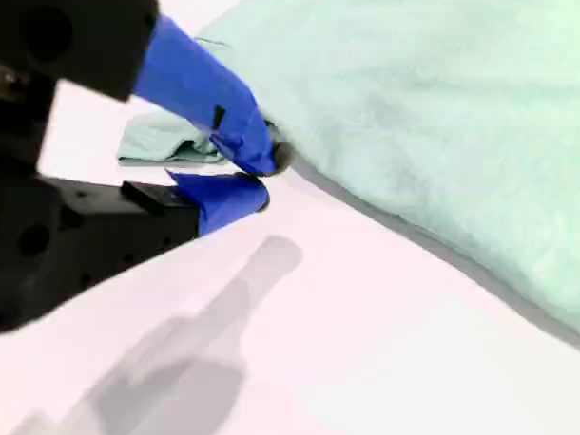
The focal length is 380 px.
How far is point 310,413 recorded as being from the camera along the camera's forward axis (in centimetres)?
9.7

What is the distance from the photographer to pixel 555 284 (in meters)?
0.089

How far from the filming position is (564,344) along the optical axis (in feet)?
0.270

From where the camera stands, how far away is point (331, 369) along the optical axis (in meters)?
0.102

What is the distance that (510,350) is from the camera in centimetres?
8.7

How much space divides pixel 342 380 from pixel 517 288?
1.99 inches

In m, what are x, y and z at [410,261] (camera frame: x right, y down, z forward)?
(0.036, 0.013, 0.112)

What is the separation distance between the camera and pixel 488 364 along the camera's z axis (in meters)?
0.087

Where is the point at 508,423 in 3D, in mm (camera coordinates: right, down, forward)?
(46, 44, 78)

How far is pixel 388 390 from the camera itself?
9.2cm

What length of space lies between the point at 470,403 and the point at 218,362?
74 mm

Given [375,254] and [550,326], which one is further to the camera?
[375,254]

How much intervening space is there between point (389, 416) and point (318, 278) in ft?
0.154

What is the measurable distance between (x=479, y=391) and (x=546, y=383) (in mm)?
13

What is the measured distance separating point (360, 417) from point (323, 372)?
0.050 ft

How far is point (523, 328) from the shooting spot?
89mm

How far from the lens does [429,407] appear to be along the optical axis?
0.282ft

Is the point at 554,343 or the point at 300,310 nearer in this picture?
the point at 554,343

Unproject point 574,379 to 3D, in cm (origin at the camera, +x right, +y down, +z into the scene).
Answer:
(6.0, 3.4, 7.8)

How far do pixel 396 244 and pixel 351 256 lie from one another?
0.049ft
